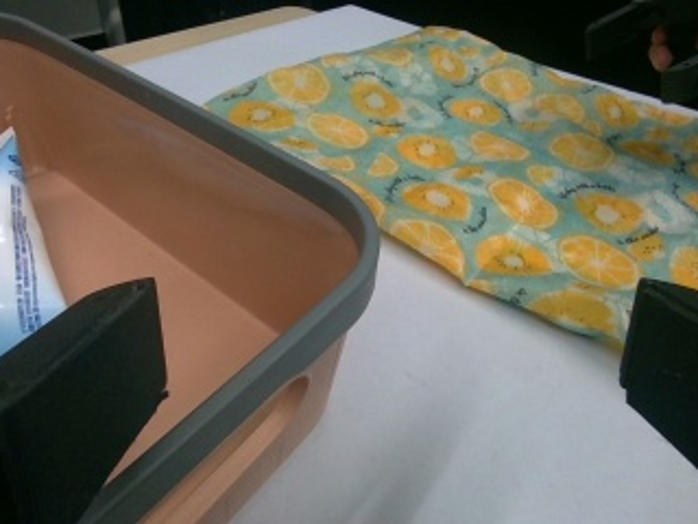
For the log: distance between the spot at pixel (42,77) and the spot at pixel (411,394), in cm?
Answer: About 24.7 centimetres
Along the viewing direction, how far away is the spot at pixel (42,77), in cm?
Answer: About 24.7 centimetres
Farther one, the spot at pixel (411,394) or the spot at pixel (66,247)?
Answer: The spot at pixel (66,247)
How far off is the spot at pixel (413,328) from whoever took this picture, in cm?
Answer: About 23.4 centimetres
The spot at pixel (334,143) — depth, in cm?
Answer: About 34.5 centimetres
Please estimate how far the spot at pixel (77,339) lies from the spot at pixel (66,247). (in cm)
Answer: About 21.1 centimetres
Less than 20 centimetres from the camera: is that where the spot at pixel (197,64) is? True or false?
Answer: False
